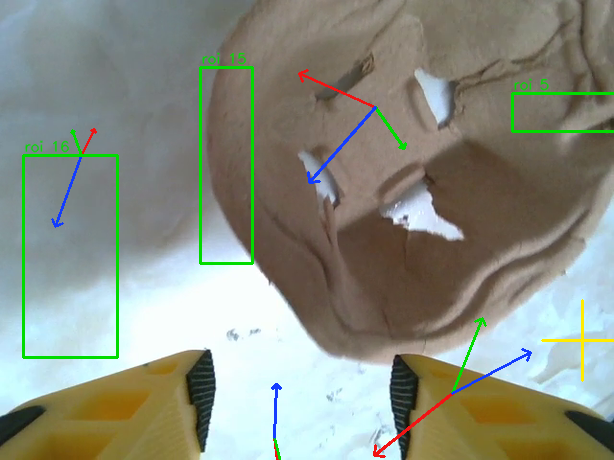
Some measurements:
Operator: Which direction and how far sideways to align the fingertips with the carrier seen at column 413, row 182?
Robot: right 40 mm
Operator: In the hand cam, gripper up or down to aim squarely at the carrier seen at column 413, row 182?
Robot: up
